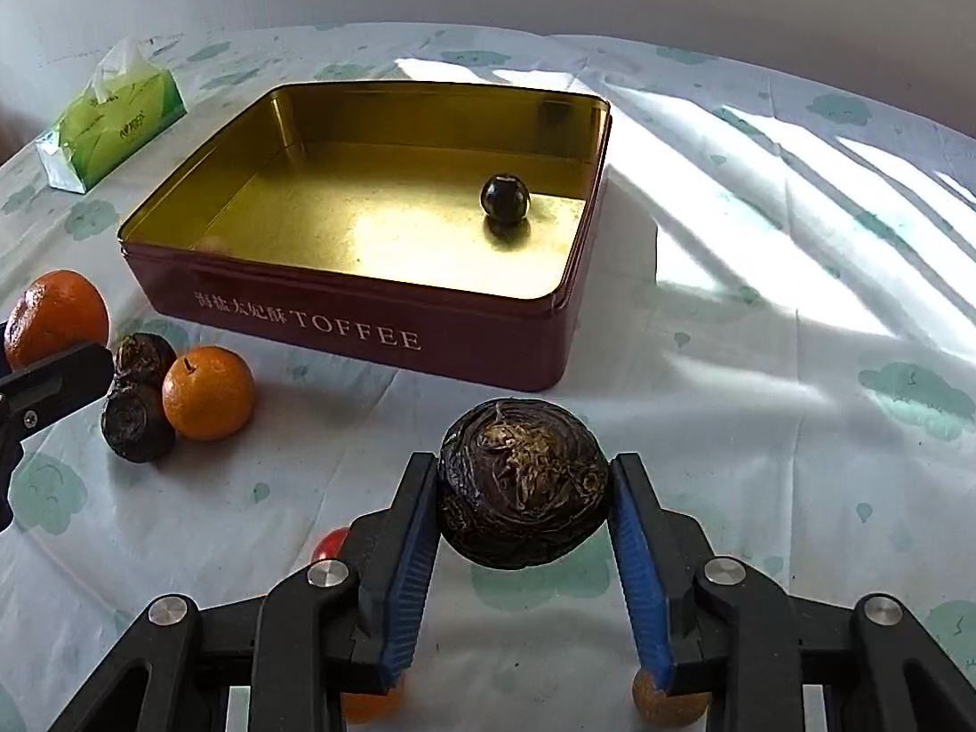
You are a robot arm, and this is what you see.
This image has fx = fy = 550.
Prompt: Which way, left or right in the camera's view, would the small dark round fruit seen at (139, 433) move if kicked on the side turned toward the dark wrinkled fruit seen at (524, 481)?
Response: left

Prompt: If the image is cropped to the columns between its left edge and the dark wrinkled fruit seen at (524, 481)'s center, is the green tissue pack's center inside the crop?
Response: yes

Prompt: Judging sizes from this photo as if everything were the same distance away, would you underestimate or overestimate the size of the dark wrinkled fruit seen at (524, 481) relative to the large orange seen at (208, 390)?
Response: overestimate

